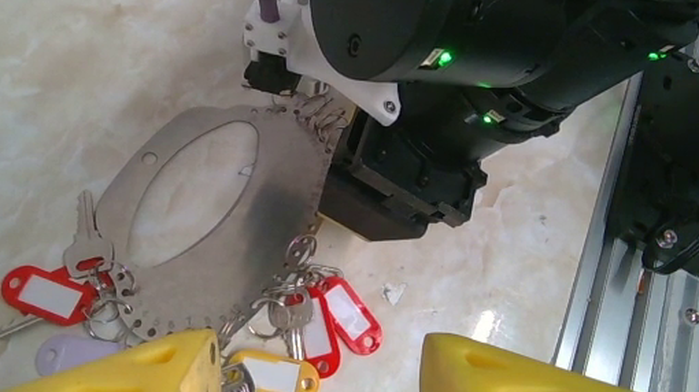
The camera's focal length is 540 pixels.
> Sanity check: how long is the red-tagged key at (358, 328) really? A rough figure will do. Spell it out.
Forty-seven millimetres
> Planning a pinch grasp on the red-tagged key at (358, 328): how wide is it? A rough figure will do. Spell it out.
Twenty-one millimetres
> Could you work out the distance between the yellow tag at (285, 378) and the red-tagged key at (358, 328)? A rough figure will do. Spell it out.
Forty-nine millimetres
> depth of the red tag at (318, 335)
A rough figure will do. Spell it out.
Two hundred ninety-eight millimetres
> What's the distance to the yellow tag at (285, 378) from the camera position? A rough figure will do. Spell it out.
Two hundred eighty-five millimetres
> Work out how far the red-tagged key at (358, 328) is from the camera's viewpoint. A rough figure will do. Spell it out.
Three hundred three millimetres
